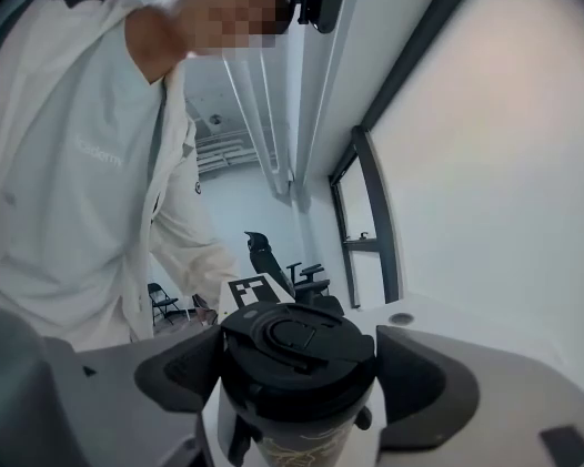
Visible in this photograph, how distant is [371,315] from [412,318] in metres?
0.116

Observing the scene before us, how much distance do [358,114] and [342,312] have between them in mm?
1411

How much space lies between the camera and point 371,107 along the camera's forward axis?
89.5cm

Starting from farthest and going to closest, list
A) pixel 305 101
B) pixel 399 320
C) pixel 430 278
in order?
pixel 305 101 > pixel 430 278 > pixel 399 320

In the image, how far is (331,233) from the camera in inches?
79.60

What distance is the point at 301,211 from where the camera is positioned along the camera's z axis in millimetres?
2643

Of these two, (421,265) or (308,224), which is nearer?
(421,265)

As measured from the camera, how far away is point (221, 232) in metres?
3.078

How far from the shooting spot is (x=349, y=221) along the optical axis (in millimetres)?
1827

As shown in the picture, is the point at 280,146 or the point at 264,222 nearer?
the point at 280,146

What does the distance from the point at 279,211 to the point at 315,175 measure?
3.912 feet

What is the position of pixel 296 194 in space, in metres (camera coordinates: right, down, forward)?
(0.080, -0.633, 2.699)

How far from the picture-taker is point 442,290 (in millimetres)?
637

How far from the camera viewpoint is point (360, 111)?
3.146 ft

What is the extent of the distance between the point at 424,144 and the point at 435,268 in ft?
2.035

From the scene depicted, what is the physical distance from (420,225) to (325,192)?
1400 mm

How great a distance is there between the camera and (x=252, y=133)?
1410mm

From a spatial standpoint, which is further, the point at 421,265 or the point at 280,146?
the point at 280,146

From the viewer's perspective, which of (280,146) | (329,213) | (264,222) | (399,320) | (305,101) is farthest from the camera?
(264,222)

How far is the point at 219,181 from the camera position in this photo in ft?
10.336

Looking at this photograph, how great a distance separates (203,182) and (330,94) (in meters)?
3.105

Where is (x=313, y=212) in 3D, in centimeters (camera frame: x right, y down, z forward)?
(27.3, -26.9, 210.8)

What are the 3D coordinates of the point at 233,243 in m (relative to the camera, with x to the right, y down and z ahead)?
(-1.094, 0.178, 3.051)
